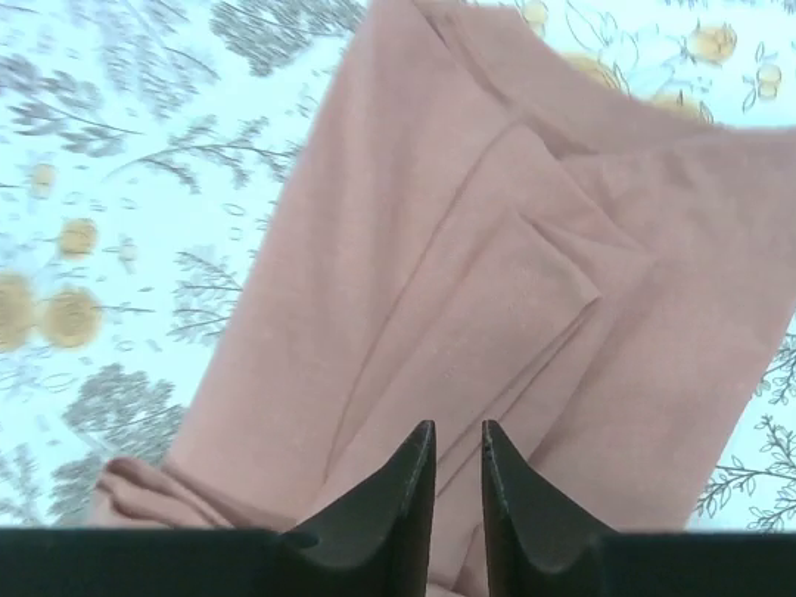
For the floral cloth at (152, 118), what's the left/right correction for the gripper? Left 146 mm
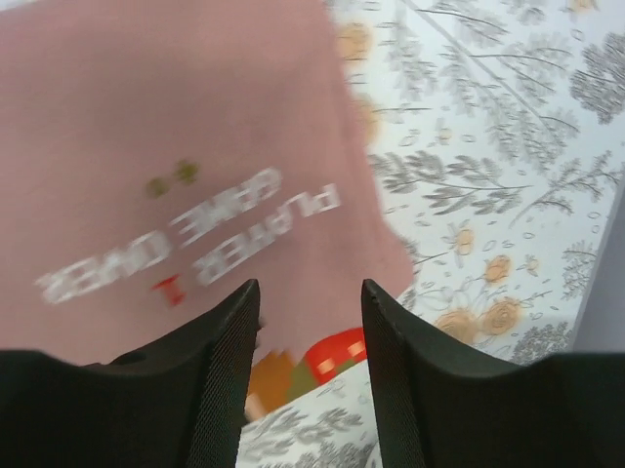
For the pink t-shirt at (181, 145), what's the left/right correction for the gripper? Left 54 mm
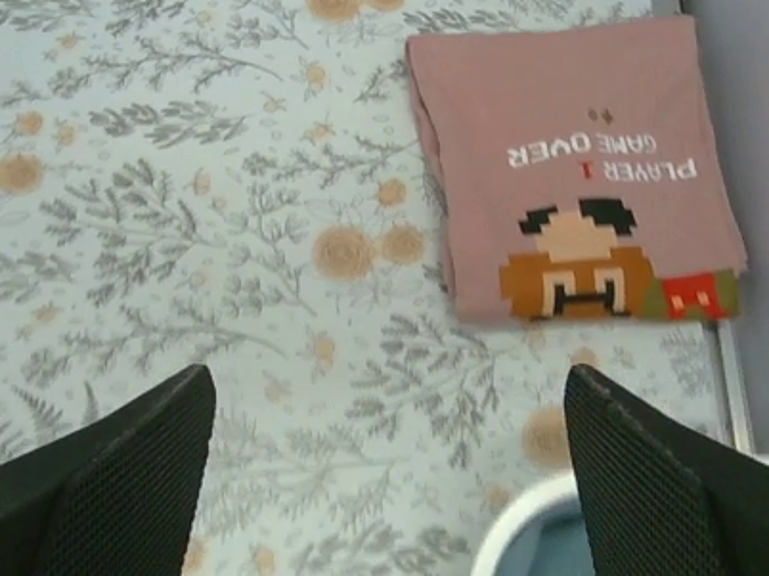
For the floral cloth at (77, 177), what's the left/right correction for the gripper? Left 212 mm
